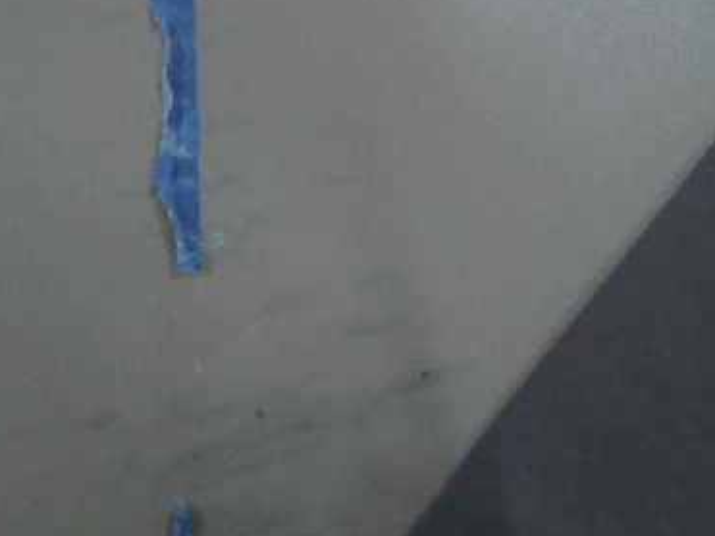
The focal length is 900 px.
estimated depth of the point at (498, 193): 18.5 cm
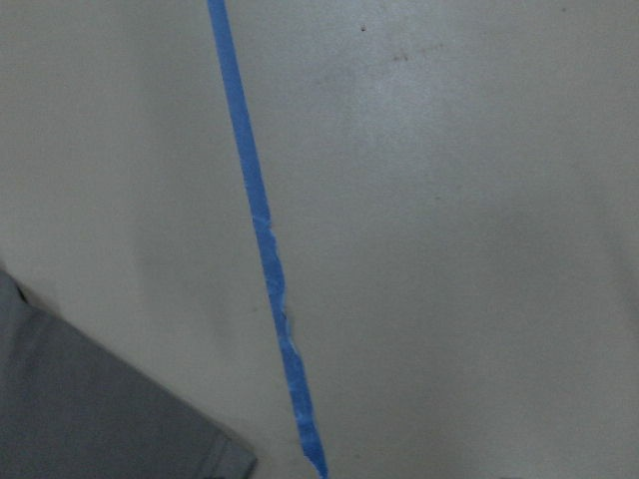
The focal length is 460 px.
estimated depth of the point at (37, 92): 27.5 cm
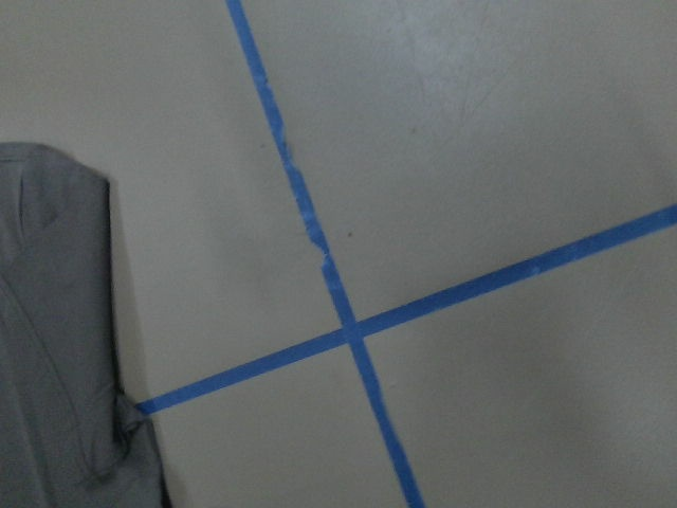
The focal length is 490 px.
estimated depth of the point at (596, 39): 27.2 cm
